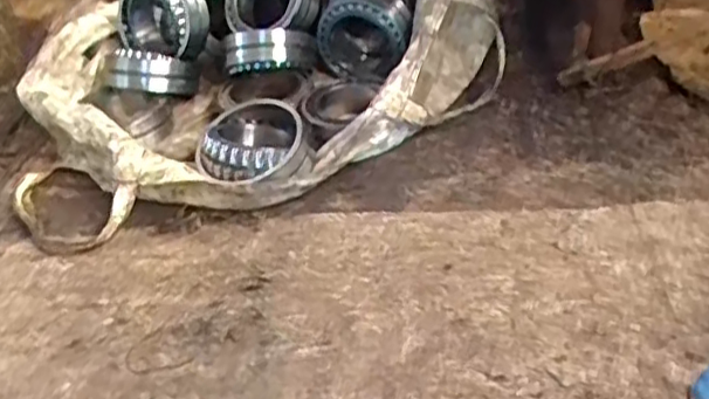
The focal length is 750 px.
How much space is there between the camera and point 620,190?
1.074m

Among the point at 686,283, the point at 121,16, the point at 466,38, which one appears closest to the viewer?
the point at 686,283

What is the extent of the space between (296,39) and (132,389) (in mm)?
888

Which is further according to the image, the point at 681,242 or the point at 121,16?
the point at 121,16

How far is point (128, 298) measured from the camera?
1.157 meters

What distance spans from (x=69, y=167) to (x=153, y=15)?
0.414 meters

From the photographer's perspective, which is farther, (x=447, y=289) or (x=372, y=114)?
(x=372, y=114)

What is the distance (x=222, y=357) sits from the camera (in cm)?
103.6

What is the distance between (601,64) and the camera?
1138 millimetres

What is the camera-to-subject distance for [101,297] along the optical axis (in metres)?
1.165

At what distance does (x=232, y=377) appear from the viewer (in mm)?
1010

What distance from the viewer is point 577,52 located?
4.505 ft

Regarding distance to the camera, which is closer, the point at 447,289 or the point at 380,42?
the point at 447,289

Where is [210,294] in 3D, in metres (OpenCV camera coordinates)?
(-0.221, 0.145, 1.141)

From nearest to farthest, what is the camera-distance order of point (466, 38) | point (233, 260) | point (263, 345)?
point (263, 345) < point (233, 260) < point (466, 38)

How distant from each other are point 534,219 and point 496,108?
265 millimetres

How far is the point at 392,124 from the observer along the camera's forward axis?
1278 millimetres

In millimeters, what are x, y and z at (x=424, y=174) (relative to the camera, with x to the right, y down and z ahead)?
(116, -41, 1243)

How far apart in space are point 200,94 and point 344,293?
0.675 meters

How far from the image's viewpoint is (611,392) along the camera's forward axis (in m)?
0.889

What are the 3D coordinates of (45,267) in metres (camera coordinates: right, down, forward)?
(-0.517, 0.113, 1.242)

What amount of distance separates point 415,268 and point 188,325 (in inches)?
13.56

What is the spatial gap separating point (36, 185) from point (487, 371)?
3.077ft
